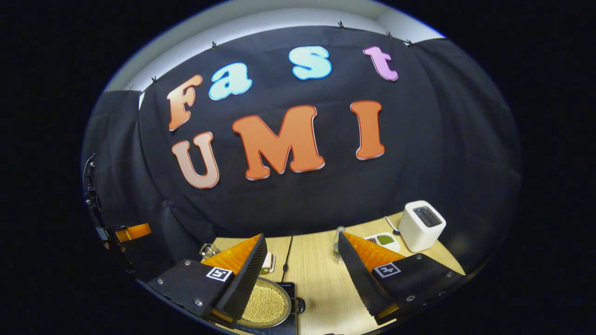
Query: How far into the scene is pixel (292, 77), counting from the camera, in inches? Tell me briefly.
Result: Relative to the camera, pixel (292, 77) sits at a depth of 18.0 in.
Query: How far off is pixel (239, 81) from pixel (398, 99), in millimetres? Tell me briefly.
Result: Pixel (398, 99) and pixel (239, 81) are 665 mm apart.
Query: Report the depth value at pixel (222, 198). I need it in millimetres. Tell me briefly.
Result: In this image, the depth of pixel (222, 198) is roughly 658 mm.
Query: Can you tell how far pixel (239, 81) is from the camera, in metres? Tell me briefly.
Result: Seen from the camera, pixel (239, 81) lies at a depth of 0.474 m.
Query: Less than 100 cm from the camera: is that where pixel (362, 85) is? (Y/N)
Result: Y
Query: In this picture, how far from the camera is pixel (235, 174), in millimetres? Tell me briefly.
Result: Pixel (235, 174) is at a depth of 610 mm.
